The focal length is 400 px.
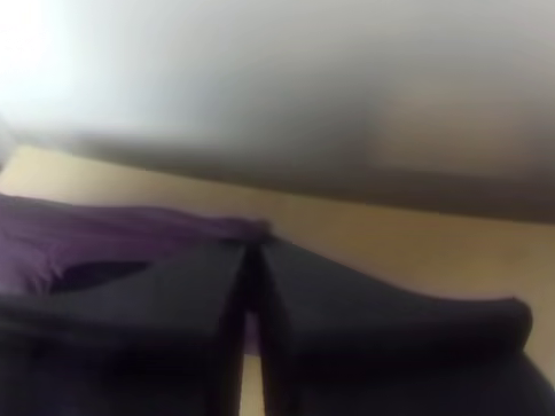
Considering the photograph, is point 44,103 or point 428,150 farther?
point 44,103

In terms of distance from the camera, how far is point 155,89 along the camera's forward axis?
58.8cm

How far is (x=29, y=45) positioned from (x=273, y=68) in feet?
1.675

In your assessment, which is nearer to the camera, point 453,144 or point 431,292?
point 431,292

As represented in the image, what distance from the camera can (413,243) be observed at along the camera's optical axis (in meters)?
0.410

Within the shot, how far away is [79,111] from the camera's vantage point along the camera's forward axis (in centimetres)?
72.9

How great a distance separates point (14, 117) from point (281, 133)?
80.9 centimetres

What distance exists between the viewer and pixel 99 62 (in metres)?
0.576

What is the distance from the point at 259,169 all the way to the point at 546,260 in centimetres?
46.8

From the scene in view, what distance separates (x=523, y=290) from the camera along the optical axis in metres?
0.349

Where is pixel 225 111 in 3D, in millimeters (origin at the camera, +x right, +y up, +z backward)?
(-78, 143, -571)

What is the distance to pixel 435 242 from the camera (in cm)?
40.4

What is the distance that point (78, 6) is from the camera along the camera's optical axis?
1.570ft

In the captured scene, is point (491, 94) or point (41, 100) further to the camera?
point (41, 100)

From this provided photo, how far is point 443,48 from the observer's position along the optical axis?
36.7 centimetres

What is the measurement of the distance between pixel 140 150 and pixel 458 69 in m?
0.614

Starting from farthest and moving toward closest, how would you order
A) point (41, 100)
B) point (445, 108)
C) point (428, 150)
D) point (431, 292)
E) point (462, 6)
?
point (41, 100)
point (428, 150)
point (445, 108)
point (431, 292)
point (462, 6)

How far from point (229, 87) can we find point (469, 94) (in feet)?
1.045

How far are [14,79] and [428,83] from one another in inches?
33.70

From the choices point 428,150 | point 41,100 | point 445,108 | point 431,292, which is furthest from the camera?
point 41,100

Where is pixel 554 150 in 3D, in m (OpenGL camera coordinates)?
(0.361, 0.057, -0.417)

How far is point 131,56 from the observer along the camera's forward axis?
1.764 feet

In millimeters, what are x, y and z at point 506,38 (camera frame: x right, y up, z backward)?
(238, 161, -326)
